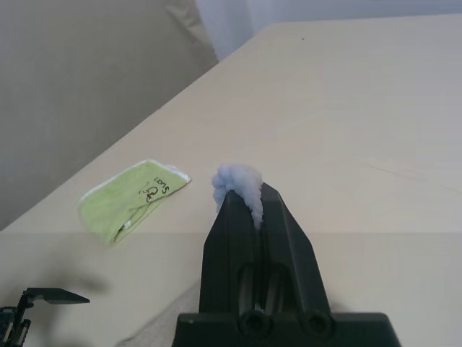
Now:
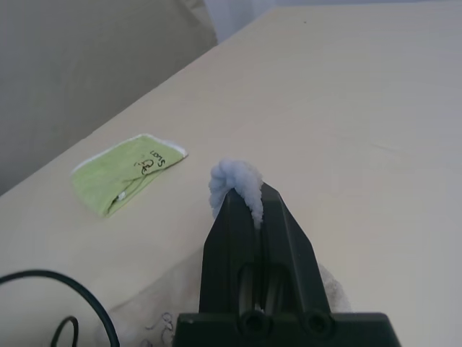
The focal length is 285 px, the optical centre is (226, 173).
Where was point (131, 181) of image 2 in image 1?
[137, 209]
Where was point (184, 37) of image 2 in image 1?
[184, 56]
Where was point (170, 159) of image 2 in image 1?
[173, 185]
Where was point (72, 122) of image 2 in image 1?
[77, 144]
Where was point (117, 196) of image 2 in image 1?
[123, 225]
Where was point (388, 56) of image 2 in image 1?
[385, 74]
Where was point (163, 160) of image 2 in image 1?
[167, 187]
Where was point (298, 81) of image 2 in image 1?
[297, 101]
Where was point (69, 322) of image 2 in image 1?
out of view
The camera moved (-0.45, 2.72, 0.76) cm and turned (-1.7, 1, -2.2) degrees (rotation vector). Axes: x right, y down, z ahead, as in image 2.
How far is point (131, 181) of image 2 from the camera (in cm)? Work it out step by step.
In image 1: (137, 209)
Lens distortion: small
With the camera's turn undone = (137, 209) rotated by (1.7, -1, 2.2) degrees = (131, 197)
Shift in y = 197 - 181 = 16 px
Pixels from centre = 197 - 173 = 24 px
Depth = (focal length * move down - pixels from centre * move ahead) / shift = (285 * 2.72 - 24 * 0.76) / 16 = (775.2 - 18.24) / 16 = 756.96 / 16 = 47.3 cm
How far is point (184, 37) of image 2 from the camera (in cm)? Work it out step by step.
In image 1: (184, 56)
Lens distortion: small
With the camera's turn undone = (184, 56) rotated by (1.7, -1, 2.2) degrees = (183, 44)
Shift in y = 44 - 37 = 7 px, too small to triangulate
Estimated depth: about 116.8 cm
